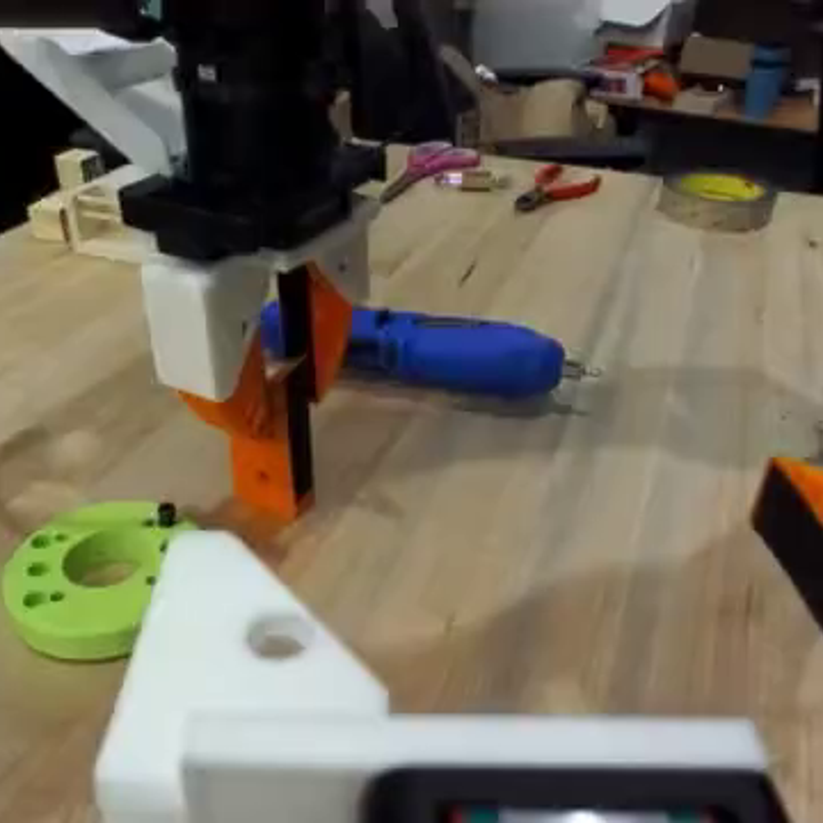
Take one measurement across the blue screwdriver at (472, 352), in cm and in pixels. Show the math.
True span ≈ 4.4 cm
Edges: (469, 391), (476, 321)
Span in the image = √((476 − 469)² + (391 − 321)²) = 70 px
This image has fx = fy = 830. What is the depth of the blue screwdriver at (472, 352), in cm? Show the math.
Depth = focal length × true span ÷ span in the image = 830 × 4.4 ÷ 70 = 52.2 cm
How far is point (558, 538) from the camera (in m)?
0.42
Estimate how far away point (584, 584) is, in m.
0.40
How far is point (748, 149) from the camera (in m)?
1.97
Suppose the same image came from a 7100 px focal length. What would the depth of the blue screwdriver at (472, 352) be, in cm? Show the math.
Depth = focal length × true span ÷ span in the image = 7100 × 4.4 ÷ 70 = 446.3 cm
